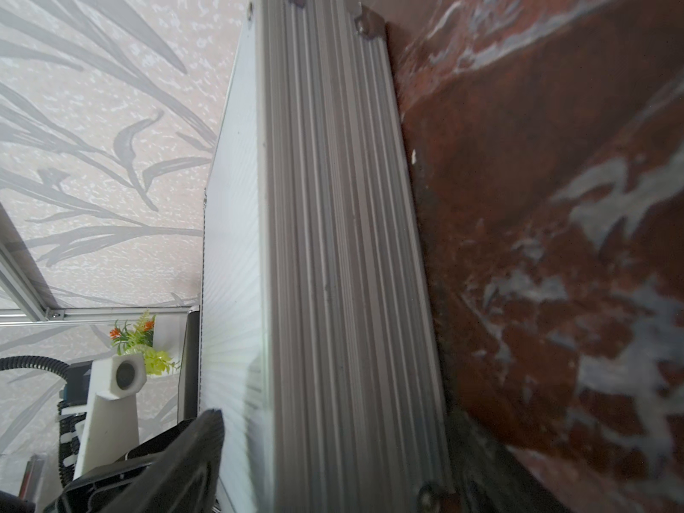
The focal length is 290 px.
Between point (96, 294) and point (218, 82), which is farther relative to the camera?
point (96, 294)

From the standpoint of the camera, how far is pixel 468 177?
0.101 metres

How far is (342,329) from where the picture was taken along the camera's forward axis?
8.8 centimetres

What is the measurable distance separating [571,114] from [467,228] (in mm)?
38

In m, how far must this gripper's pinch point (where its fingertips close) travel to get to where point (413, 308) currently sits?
0.045

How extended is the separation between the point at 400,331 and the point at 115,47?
0.440 metres

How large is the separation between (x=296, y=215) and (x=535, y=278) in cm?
7.1

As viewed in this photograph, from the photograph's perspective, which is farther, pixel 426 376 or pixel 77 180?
pixel 77 180

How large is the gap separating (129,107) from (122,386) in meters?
0.343

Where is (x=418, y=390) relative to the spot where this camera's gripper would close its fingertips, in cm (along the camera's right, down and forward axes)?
(2.8, -1.0, 0.1)

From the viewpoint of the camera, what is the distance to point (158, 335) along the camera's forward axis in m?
0.589

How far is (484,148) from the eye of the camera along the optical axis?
3.80 inches

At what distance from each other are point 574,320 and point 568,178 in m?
0.034

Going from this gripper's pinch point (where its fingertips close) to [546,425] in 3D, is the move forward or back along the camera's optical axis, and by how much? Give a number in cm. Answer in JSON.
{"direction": "back", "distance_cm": 1.8}

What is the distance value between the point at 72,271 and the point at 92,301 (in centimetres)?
14.8

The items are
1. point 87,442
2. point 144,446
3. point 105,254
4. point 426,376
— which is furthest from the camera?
point 105,254

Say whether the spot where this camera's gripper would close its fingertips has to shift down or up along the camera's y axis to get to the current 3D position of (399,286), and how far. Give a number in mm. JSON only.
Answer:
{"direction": "up", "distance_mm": 41}

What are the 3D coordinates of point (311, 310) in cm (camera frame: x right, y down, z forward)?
(-0.9, 1.5, 8.5)

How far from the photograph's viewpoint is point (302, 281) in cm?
8.5

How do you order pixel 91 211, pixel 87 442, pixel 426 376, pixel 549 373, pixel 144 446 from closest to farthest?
pixel 549 373 < pixel 426 376 < pixel 87 442 < pixel 144 446 < pixel 91 211

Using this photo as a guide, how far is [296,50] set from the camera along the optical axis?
0.108 m

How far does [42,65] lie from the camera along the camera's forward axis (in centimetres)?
32.3

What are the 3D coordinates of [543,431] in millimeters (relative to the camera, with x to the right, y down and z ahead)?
(53, 43, 78)

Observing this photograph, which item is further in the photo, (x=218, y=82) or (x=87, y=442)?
(x=218, y=82)

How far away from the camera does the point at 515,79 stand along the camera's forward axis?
0.089 meters

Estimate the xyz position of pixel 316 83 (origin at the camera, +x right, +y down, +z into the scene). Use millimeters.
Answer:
(-10, -61, 109)

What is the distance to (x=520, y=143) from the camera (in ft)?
0.285
